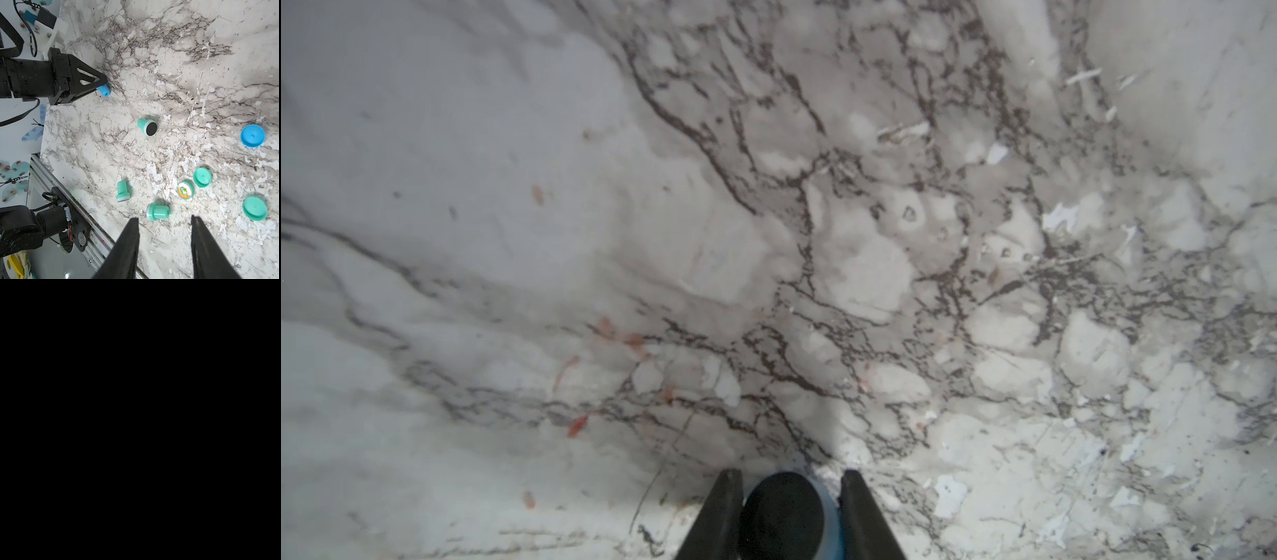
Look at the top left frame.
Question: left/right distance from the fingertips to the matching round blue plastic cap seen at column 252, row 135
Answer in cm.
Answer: 11.3 centimeters right

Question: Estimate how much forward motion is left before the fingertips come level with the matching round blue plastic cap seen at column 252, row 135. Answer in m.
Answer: 0.113 meters

